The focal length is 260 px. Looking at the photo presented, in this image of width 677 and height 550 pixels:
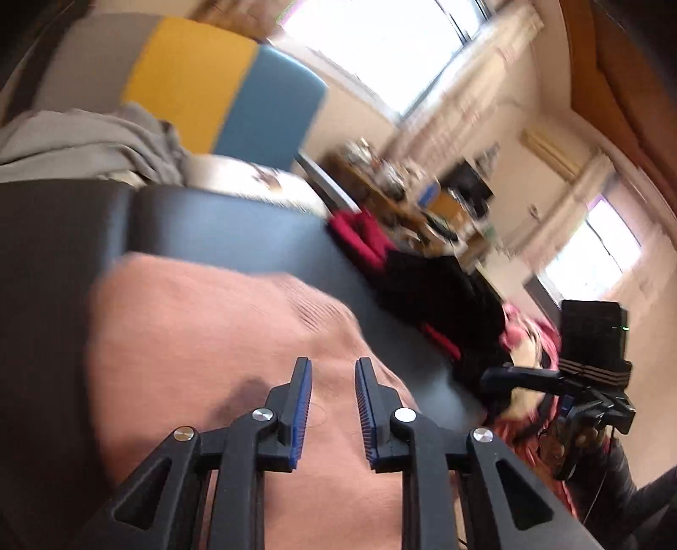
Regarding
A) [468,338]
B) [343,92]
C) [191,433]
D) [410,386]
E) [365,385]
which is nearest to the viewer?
[191,433]

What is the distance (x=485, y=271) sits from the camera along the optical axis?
2.566 m

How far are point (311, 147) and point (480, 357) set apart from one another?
4.319 feet

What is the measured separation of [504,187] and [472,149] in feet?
2.742

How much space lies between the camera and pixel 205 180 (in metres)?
0.618

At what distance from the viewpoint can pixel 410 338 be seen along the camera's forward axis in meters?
0.448

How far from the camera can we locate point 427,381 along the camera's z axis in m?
0.388

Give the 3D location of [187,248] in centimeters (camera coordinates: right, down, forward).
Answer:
(-18.6, -6.0, 29.3)

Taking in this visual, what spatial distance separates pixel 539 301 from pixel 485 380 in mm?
2835

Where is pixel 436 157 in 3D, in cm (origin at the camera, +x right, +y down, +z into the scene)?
(68.9, -91.5, 147.4)

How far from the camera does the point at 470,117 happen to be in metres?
1.279

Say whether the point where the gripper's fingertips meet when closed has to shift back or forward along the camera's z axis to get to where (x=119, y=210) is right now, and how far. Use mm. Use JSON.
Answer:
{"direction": "forward", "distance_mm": 125}

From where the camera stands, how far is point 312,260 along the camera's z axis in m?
0.445

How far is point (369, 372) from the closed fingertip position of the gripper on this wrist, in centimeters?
2.9

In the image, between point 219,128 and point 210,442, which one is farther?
point 219,128

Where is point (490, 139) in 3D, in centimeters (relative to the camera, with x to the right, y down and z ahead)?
(151.2, -149.2, 185.2)

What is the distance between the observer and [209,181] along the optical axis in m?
0.619

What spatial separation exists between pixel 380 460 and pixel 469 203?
2.684 meters

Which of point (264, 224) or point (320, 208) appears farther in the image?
point (320, 208)

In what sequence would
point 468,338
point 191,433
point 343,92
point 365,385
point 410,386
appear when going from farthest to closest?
1. point 343,92
2. point 468,338
3. point 410,386
4. point 365,385
5. point 191,433

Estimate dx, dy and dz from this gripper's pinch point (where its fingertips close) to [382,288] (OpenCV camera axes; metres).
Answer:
(0.090, -0.046, 0.347)

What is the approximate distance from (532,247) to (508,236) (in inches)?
12.89

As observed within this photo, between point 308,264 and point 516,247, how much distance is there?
9.666 feet

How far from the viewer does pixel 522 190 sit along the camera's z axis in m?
2.211

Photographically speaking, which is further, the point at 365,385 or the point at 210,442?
the point at 365,385

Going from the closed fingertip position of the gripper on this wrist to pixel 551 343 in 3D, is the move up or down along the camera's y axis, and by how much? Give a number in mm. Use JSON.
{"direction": "down", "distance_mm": 426}

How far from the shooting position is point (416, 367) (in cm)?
39.7
